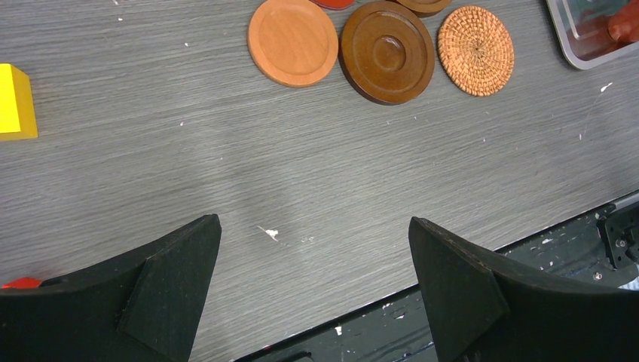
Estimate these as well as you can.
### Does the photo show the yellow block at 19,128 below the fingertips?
no

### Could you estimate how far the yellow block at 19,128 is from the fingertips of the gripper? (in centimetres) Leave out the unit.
23.7

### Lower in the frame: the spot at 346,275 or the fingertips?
the spot at 346,275

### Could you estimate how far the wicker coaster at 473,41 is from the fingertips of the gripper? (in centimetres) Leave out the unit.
34.7

